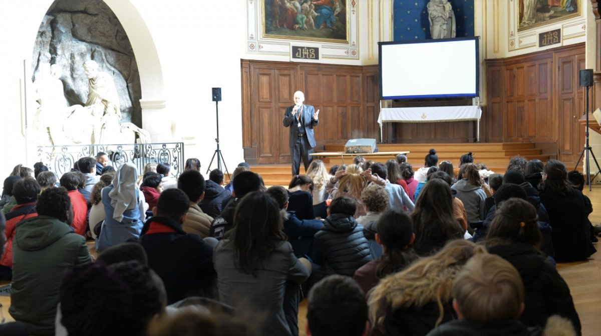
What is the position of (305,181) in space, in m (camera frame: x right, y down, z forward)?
(0.04, 0.10, 4.78)

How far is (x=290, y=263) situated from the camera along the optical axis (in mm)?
2607

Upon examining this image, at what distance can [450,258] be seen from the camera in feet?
6.87

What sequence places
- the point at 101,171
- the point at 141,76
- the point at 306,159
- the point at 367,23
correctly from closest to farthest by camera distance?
1. the point at 101,171
2. the point at 306,159
3. the point at 141,76
4. the point at 367,23

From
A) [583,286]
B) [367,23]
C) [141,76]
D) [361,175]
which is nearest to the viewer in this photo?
[583,286]

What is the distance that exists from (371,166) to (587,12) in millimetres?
7459

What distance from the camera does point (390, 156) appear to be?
12016 millimetres

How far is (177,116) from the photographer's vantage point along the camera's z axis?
11.6 m

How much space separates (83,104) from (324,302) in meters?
10.0

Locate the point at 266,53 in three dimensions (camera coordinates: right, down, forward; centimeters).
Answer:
(-71, -240, 1279)

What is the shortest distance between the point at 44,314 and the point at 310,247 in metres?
1.80

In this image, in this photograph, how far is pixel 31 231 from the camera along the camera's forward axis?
3100mm

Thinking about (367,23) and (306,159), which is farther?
(367,23)

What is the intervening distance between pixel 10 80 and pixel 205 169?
4.07m

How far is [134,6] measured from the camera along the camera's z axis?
10883 mm

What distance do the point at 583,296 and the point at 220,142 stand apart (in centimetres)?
883

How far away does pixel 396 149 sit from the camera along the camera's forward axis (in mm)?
12672

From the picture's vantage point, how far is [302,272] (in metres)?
2.66

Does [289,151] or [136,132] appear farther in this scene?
[289,151]

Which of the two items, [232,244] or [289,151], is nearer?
[232,244]

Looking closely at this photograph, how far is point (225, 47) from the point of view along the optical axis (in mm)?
12070

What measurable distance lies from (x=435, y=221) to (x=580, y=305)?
1.44m

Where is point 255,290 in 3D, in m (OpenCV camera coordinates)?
(-0.19, 0.51, 2.54)
